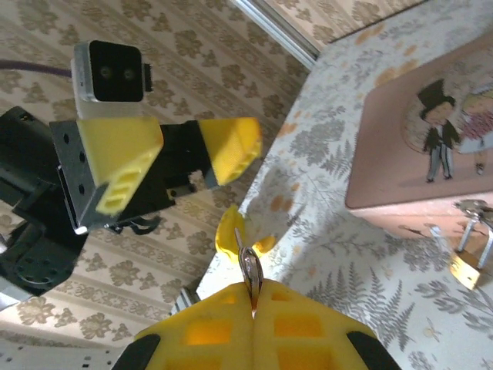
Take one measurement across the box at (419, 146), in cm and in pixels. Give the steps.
Actual span ≈ 19.2 cm
Edges: (419, 67), (419, 237)
Span in pixels = 237 − 67 = 170 px
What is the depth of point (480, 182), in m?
0.23
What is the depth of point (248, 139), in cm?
22.1
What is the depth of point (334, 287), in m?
0.40
